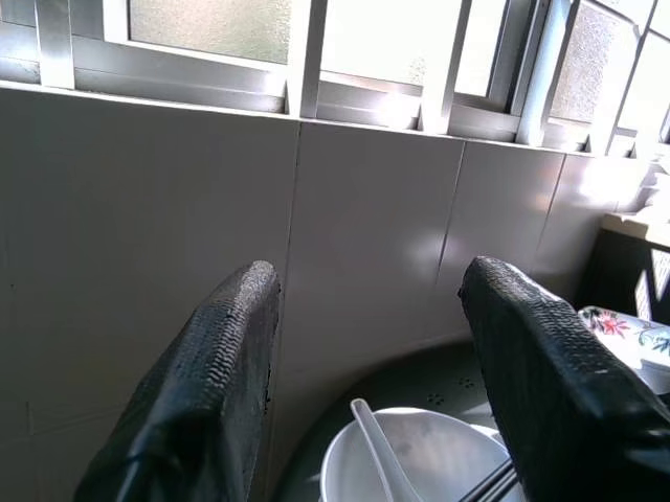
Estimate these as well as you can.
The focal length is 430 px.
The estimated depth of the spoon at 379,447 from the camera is 0.272 metres.
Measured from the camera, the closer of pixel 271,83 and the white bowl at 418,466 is the white bowl at 418,466.
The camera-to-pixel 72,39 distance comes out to 0.292 metres.
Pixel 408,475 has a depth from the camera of 0.282 metres.
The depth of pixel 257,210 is 0.330 metres.
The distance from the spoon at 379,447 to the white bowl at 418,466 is 0.040 metres.
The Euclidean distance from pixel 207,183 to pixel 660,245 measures 0.631 metres.
